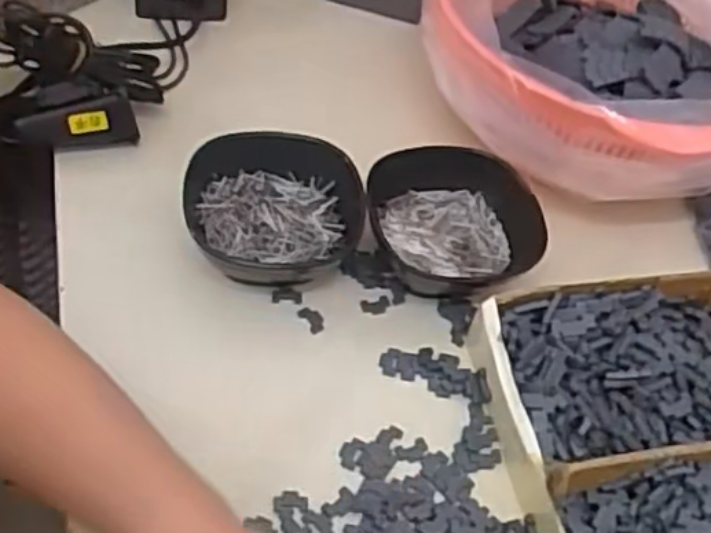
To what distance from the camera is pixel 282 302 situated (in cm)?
52.8

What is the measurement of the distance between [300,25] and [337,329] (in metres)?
0.325

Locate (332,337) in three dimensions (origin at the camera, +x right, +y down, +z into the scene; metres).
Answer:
(-0.014, 0.043, 0.520)

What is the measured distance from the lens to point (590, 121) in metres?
0.516

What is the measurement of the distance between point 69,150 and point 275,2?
10.07 inches

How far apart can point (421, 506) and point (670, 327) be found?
0.188 meters

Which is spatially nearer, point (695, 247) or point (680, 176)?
point (680, 176)

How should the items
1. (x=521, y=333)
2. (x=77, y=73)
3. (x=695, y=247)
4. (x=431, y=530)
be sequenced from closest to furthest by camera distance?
(x=431, y=530) < (x=521, y=333) < (x=77, y=73) < (x=695, y=247)

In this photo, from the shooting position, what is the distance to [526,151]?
1.848 feet

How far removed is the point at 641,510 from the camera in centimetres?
42.7

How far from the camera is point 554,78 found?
52.9 centimetres

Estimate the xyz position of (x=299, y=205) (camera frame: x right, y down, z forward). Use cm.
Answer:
(-3.6, -3.8, 54.3)

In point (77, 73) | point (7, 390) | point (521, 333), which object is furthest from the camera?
point (77, 73)

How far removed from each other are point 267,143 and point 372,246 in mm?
94

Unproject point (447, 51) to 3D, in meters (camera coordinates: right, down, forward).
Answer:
(0.059, -0.138, 0.558)

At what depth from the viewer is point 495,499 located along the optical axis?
465 mm

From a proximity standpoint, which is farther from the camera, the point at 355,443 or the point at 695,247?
the point at 695,247

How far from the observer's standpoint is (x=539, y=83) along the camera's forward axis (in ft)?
1.697

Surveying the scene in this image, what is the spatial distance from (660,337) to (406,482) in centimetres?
17.5

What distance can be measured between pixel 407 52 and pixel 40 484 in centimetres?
47.7

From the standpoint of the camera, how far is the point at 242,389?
0.498m

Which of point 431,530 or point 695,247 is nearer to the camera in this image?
point 431,530

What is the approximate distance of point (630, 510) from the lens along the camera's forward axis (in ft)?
1.403
